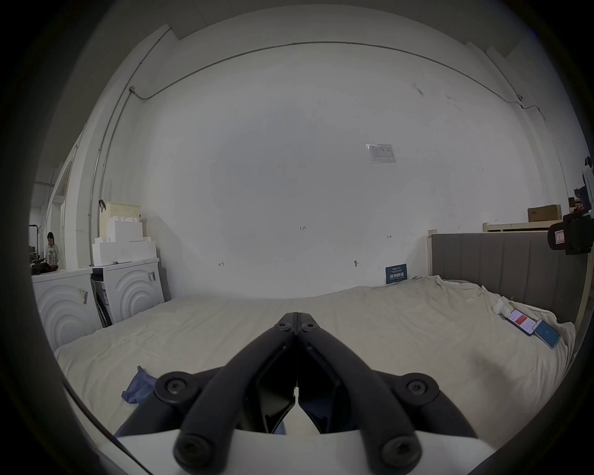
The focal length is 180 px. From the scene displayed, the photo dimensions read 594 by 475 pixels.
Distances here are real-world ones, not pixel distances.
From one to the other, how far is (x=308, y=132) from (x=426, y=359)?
4.790 ft

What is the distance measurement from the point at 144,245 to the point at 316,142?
158.9 cm

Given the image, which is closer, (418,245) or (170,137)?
(418,245)

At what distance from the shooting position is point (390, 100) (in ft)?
3.663

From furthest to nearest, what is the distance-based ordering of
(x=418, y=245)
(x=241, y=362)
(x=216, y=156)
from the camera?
(x=216, y=156), (x=418, y=245), (x=241, y=362)

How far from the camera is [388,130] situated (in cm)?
113.0

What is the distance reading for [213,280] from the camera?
1.241 metres

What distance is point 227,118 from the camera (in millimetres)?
1232

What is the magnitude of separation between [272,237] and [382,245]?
77.9 centimetres

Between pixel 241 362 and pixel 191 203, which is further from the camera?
pixel 191 203

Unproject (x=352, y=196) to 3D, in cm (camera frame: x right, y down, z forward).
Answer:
(38.2, -29.1, 116.2)

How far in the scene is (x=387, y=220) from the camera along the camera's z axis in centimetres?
114.1

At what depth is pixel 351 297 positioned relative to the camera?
963mm

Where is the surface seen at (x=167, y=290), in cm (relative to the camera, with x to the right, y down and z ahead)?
(-120.0, 48.4, 129.0)

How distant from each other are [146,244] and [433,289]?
2038 mm

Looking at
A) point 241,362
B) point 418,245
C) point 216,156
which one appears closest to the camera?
point 241,362

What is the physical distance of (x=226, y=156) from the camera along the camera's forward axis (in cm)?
123.2

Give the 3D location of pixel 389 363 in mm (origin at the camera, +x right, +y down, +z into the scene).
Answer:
(261, 358, 372)

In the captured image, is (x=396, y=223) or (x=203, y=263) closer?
(x=396, y=223)

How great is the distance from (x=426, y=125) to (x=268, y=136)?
56.40 inches

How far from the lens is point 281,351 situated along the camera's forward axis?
7.2 cm

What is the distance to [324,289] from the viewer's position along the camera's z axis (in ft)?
3.841

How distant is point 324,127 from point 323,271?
3.538ft
